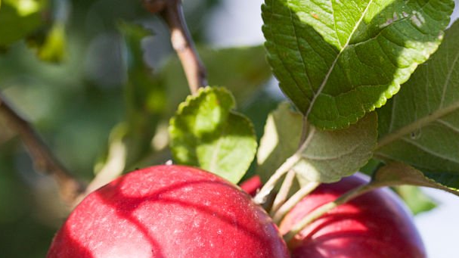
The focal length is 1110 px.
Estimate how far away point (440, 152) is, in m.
0.317
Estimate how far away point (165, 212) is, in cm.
28.8
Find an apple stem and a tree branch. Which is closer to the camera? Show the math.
Apple stem: pixel (329, 207), depth ≈ 33.0 cm
Tree branch: pixel (23, 130), depth ≈ 39.5 cm
Compare the depths: 33.0 < 39.5
Closer to the camera: apple stem
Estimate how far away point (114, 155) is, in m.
0.430
